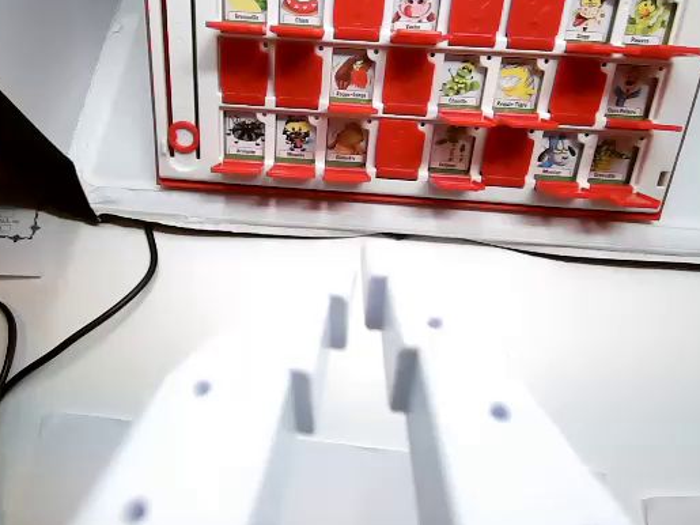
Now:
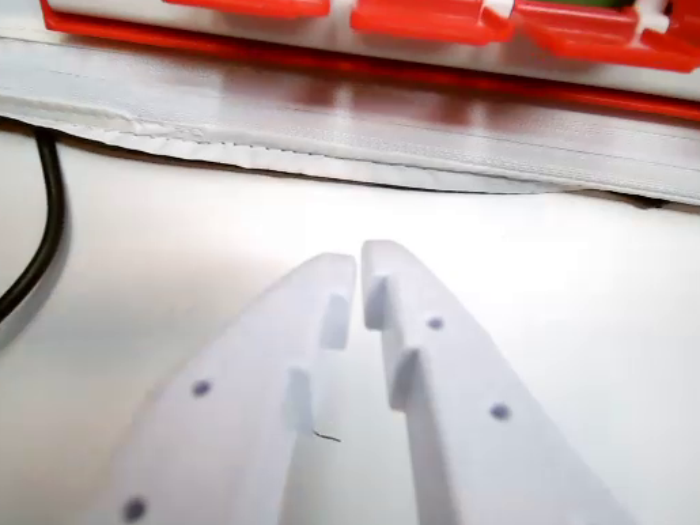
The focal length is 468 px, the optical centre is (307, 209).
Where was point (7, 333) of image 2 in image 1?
[130, 309]
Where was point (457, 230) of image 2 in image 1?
[323, 253]
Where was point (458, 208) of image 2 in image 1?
[323, 244]
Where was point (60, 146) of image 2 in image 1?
[154, 231]
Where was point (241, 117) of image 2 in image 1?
[232, 212]
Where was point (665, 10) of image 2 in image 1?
[374, 166]
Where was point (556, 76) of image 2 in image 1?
[346, 190]
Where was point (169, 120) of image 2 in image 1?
[203, 215]
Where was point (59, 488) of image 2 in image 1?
[154, 373]
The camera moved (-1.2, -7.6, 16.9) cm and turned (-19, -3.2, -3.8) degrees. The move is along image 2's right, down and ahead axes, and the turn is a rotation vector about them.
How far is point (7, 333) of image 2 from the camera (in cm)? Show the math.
Same point in image 1: (130, 309)
Lens distortion: small
Corrected for the turn = (130, 309) rotated by (19, 3.2, 3.8) degrees = (160, 141)
Disparity in y = 141 - 333 = -192 px
Pixels from centre = 141 - 209 = -68 px
Depth = (focal length * move down - pixels from centre * move ahead) / disparity = (468 * (-7.6) - (-68) * 16.9) / (-192) = (-3556.8 - (-1149.2)) / (-192) = -2407.6 / (-192) = 12.5 cm
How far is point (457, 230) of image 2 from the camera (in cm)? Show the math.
Same point in image 1: (323, 253)
Lens distortion: small
Corrected for the turn = (323, 253) rotated by (19, 3.2, 3.8) degrees = (352, 97)
Disparity in y = 97 - 230 = -133 px
Pixels from centre = 97 - 209 = -112 px
Depth = (focal length * move down - pixels from centre * move ahead) / disparity = (468 * (-7.6) - (-112) * 16.9) / (-133) = (-3556.8 - (-1892.8)) / (-133) = -1664 / (-133) = 12.5 cm
